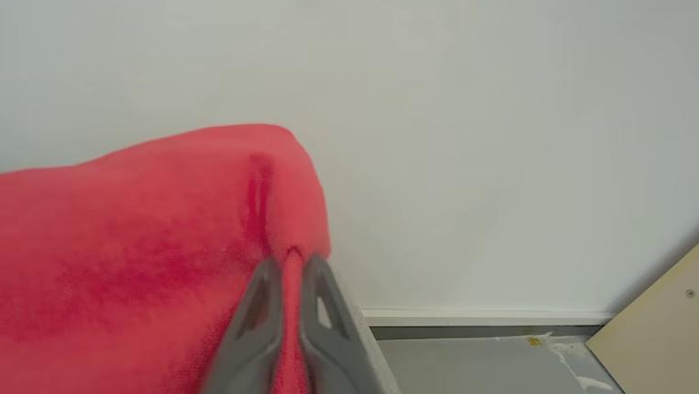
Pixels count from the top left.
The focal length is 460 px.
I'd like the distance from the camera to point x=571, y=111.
47.6 centimetres from the camera.
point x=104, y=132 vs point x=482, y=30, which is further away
Point x=482, y=30 sits farther back.
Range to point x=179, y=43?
I'd estimate 33.2 centimetres.
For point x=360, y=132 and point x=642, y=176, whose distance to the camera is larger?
It's point x=642, y=176.
